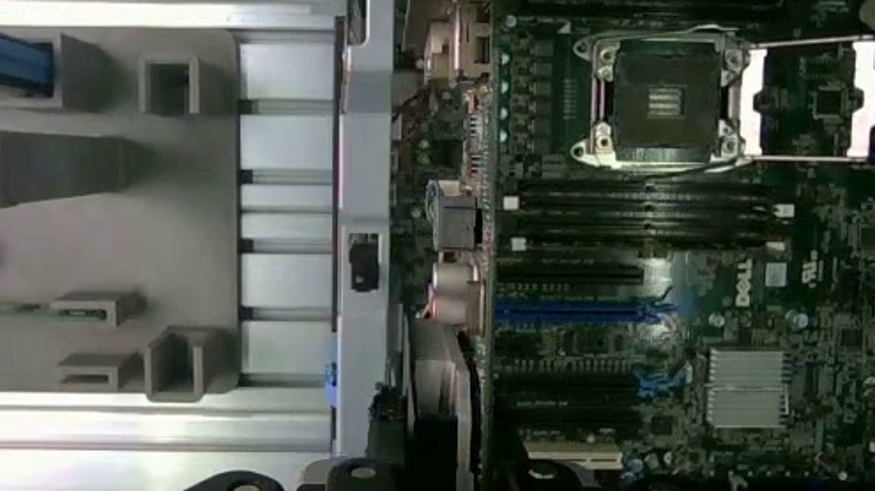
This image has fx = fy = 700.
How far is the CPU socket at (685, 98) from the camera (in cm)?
37.4
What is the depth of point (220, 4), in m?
0.390
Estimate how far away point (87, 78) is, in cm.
37.3
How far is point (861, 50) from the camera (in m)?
0.332
